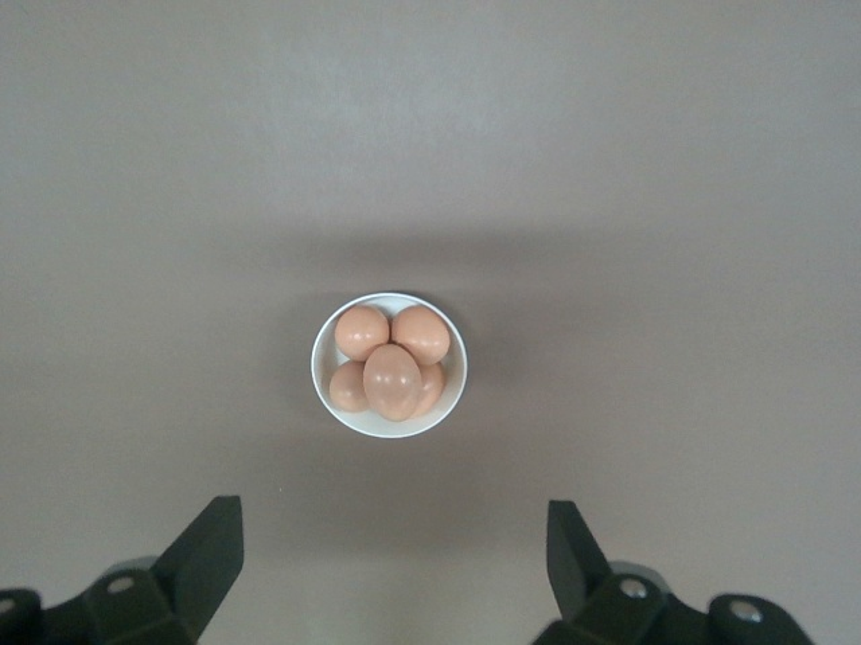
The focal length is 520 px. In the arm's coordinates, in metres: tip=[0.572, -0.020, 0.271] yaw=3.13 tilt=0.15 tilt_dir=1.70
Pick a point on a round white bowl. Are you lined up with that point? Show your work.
Round white bowl: at (323, 362)
Going straight down, the gripper lands at: (409, 321)
Error right in the picture ≈ -0.069 m
Error up in the picture ≈ -0.035 m
Picture right, in the arm's axes = (cos(yaw), sin(yaw)) = (cos(3.13), sin(3.13)) = (-1.000, 0.012)
Picture up, in the arm's axes = (-sin(yaw), cos(yaw)) = (-0.012, -1.000)
Move = error right × picture right + error up × picture up = -0.069 × (-1.000, 0.012) + (-0.035) × (-0.012, -1.000) = (0.069, 0.034) m
Target = tip + move = (0.572, -0.020) + (0.069, 0.034) = (0.641, 0.014) m
Length of the move = √(0.069² + 0.034²) = 0.077 m
Lined up (within 0.02 m)? 0.077 ≥ 0.02, so no
